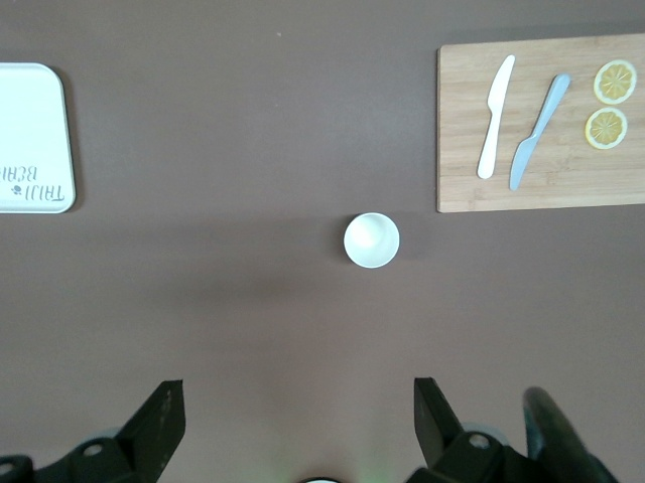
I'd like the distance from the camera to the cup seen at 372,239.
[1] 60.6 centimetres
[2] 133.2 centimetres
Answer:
[1]
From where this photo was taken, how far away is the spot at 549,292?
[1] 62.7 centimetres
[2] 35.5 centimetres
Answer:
[1]
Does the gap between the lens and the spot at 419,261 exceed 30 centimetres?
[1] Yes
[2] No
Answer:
[1]
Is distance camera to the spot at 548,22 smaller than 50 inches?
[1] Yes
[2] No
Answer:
[1]
